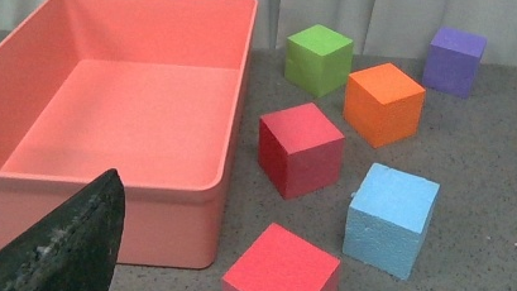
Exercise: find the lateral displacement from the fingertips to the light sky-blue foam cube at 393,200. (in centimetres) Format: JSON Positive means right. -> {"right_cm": 7.7}
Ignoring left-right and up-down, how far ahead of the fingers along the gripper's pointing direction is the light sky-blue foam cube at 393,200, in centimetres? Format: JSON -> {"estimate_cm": 22.9}
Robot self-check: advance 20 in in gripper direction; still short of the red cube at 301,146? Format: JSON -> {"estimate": false}
